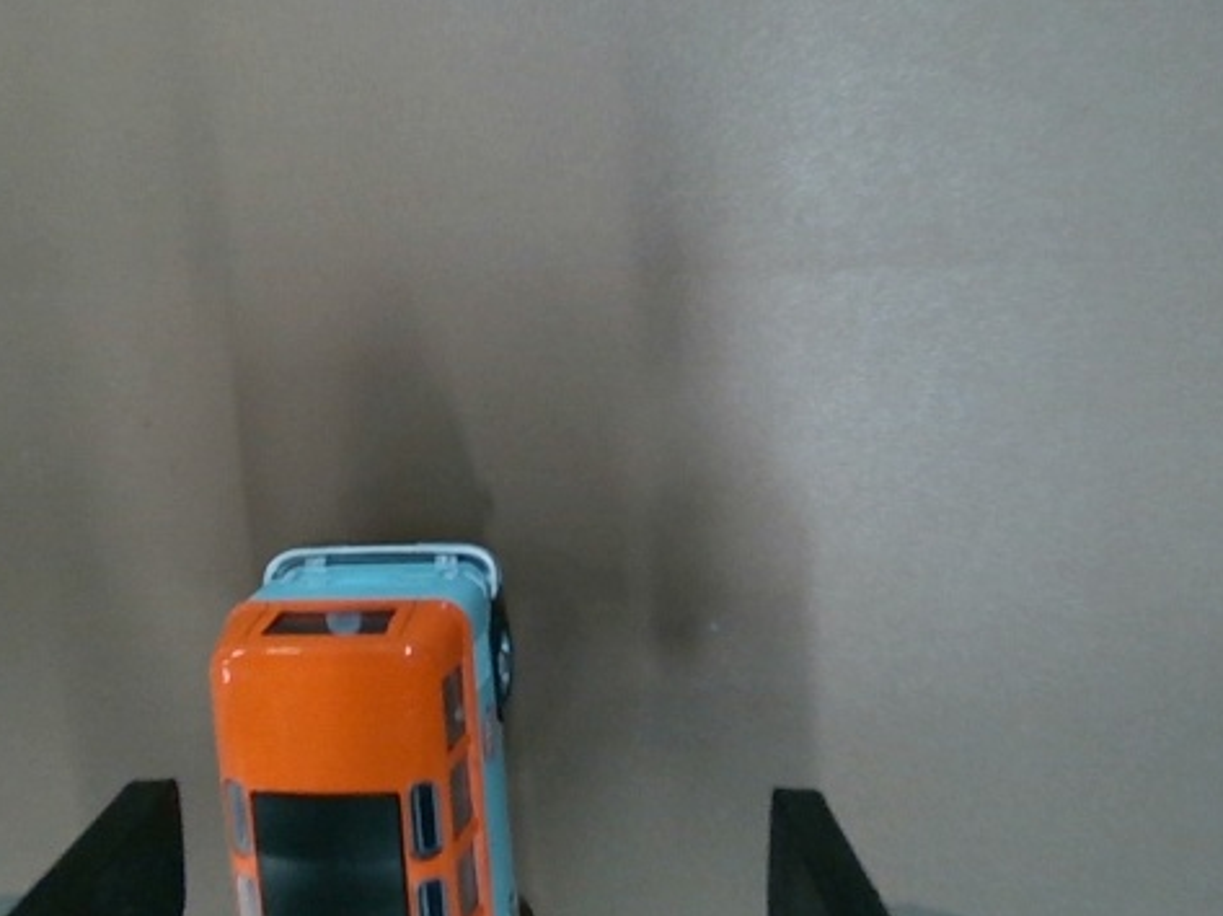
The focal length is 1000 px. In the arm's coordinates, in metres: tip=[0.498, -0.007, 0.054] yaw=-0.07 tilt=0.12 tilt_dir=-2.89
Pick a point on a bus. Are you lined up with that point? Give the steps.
Bus: at (365, 834)
Spot straight below the gripper: (503, 762)
Offset right in the picture ≈ -0.019 m
Offset up in the picture ≈ -0.002 m
Picture right, in the arm's axes = (cos(yaw), sin(yaw)) = (cos(-0.07), sin(-0.07)) = (0.998, -0.070)
Picture up, in the arm's axes = (-sin(yaw), cos(yaw)) = (0.070, 0.998)
Move = offset right × picture right + offset up × picture up = -0.019 × (0.998, -0.070) + (-0.002) × (0.070, 0.998) = (-0.019, -0.001) m
New position = tip + move = (0.498, -0.007) + (-0.019, -0.001) = (0.479, -0.008) m
Distance to move = √((-0.019)² + (-0.001)²) = 0.019 m
Lined up (within 0.02 m)? 0.019 < 0.02, so yes
